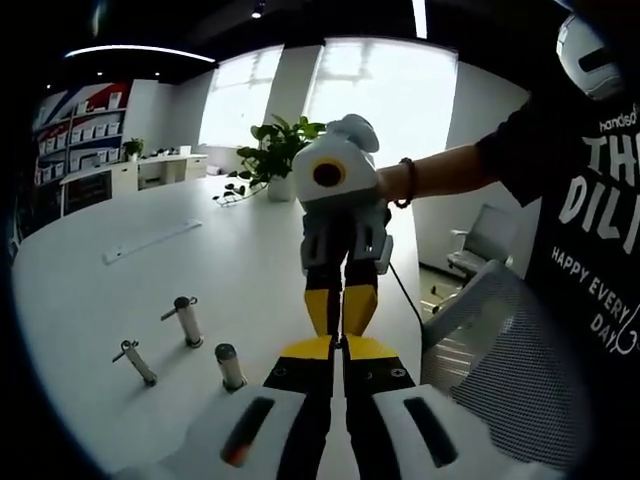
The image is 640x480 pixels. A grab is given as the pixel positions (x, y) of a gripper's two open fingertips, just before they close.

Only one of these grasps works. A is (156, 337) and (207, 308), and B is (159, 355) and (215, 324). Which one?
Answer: A

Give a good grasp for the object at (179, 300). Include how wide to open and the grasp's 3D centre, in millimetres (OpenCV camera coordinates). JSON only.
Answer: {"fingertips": [[155, 341], [209, 306]], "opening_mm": 87, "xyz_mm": [-170, 90, 182]}

